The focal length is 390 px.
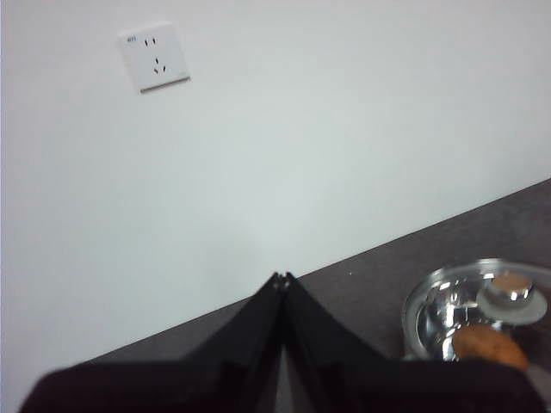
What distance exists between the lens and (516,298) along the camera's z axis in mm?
425

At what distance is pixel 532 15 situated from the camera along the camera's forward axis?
832 mm

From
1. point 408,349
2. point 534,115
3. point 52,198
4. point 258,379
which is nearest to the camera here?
point 258,379

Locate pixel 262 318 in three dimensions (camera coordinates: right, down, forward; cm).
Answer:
(-0.5, 2.8, 9.7)

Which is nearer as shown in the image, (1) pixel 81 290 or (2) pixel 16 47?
(2) pixel 16 47

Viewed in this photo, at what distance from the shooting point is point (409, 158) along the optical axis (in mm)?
872

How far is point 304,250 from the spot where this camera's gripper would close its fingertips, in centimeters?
74.5

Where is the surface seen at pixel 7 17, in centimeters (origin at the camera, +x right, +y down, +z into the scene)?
(-38.8, -26.8, 54.9)

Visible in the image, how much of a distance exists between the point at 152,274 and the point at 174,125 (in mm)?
296

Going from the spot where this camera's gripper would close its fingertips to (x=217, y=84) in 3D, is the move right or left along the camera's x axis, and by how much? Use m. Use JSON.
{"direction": "left", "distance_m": 0.112}

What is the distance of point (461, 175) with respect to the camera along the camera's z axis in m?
0.942

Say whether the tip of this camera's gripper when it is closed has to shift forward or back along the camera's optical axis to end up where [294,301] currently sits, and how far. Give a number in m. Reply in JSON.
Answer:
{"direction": "back", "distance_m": 0.026}

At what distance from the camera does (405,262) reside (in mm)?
825

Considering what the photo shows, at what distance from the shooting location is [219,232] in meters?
0.783

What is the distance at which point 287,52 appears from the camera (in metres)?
0.699

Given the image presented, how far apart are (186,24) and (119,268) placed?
17.68 inches

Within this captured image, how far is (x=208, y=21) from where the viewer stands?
2.092 feet

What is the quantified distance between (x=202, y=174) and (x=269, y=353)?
65.2 cm

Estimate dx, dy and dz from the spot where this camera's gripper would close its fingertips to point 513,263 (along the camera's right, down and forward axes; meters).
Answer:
(0.321, 0.052, 0.411)

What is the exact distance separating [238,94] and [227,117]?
4.6 centimetres

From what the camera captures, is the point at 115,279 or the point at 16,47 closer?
the point at 16,47

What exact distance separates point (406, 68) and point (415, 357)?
570 millimetres

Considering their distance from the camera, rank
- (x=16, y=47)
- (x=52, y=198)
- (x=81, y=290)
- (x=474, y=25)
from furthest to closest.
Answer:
(x=474, y=25) → (x=81, y=290) → (x=52, y=198) → (x=16, y=47)

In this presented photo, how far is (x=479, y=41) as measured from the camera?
0.815 metres

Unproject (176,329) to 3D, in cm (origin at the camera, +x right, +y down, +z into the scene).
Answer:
(-22.0, 25.7, 81.7)

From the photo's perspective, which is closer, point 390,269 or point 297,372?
point 297,372

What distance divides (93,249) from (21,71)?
1.013ft
